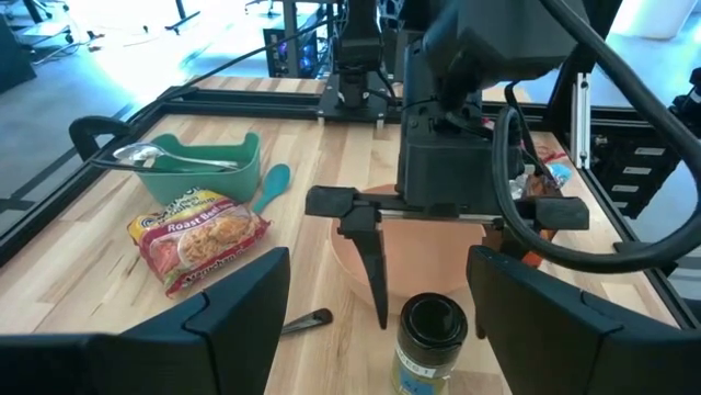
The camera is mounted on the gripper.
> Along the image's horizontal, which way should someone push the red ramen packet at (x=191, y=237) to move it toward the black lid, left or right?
right
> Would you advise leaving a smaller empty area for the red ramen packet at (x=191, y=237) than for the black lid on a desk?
no
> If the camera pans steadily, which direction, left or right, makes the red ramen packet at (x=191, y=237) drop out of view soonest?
right
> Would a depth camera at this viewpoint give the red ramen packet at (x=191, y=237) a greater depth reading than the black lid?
yes
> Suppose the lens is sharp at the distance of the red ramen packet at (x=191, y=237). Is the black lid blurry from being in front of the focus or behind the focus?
in front of the focus
